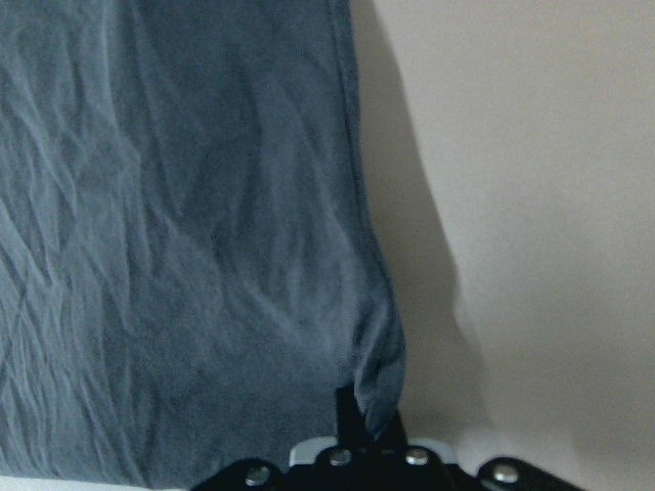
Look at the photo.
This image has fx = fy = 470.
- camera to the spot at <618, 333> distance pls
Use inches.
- Roughly 4.7 inches
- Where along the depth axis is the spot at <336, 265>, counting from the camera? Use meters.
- Roughly 0.147 meters
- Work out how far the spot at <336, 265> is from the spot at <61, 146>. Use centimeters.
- Roughly 12.7 centimeters
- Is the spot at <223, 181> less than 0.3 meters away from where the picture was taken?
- Yes
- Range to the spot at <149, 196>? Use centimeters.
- Roughly 17.1 centimeters
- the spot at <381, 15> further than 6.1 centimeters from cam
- Yes
